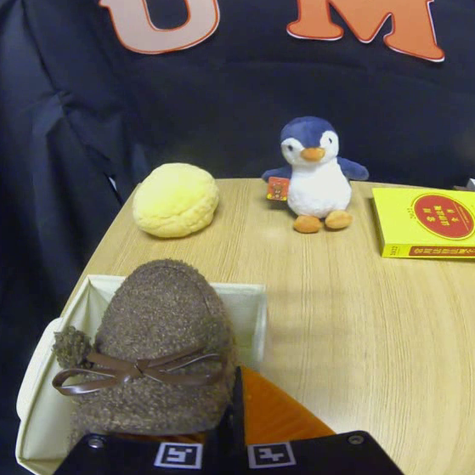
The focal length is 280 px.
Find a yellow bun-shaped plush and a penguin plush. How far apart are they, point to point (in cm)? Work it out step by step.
Yellow bun-shaped plush: pixel (175, 200), depth ≈ 47.5 cm
Penguin plush: pixel (317, 173), depth ≈ 44.5 cm
Offset across the image ≈ 25.2 cm
Depth offset = 47.5 - 44.5 = 3.0 cm
Distance = √(offset across the image² + depth offset²) = √(25.2² + 3.0²) = 25.4 cm
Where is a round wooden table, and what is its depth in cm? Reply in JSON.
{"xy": [398, 347], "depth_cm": 33.1}
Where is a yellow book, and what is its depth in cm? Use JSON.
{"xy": [435, 224], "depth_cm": 41.0}
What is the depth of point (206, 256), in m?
0.502
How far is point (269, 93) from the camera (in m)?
0.536
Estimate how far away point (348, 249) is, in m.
0.465
